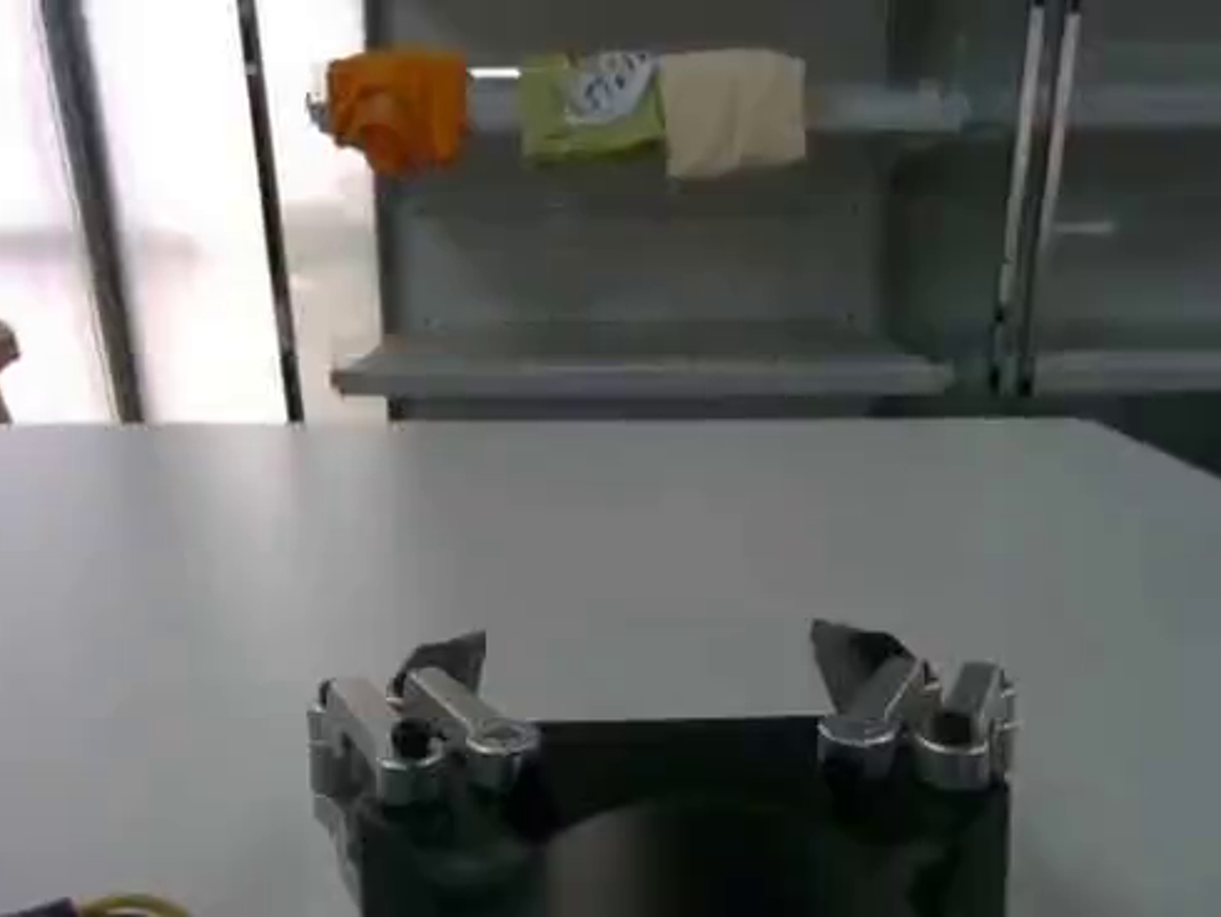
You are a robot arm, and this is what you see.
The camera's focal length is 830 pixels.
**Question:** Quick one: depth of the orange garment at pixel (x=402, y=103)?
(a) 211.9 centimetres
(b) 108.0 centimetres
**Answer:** (b) 108.0 centimetres

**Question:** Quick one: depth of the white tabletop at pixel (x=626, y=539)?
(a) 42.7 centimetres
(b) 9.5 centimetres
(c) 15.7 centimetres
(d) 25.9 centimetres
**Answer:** (a) 42.7 centimetres

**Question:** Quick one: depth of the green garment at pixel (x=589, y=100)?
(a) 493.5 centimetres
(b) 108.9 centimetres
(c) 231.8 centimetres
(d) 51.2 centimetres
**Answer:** (b) 108.9 centimetres

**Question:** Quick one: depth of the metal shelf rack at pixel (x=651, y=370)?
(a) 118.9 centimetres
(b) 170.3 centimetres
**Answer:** (a) 118.9 centimetres

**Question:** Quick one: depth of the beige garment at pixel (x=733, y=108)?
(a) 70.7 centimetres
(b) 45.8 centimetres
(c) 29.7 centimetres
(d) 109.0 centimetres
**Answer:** (d) 109.0 centimetres

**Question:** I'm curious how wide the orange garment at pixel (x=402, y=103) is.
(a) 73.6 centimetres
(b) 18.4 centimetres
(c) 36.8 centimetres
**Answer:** (b) 18.4 centimetres

